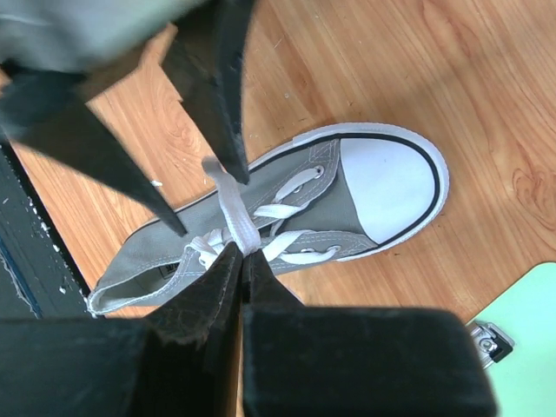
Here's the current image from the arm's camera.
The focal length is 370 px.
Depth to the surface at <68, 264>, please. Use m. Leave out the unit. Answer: 0.350
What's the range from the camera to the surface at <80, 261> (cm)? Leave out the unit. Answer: 34.4
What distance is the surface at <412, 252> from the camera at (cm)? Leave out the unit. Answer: 27.2
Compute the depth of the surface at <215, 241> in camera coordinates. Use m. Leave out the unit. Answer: 0.234
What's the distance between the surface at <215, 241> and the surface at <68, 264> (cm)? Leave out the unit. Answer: 20.4
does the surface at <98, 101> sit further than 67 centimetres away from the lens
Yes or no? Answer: No
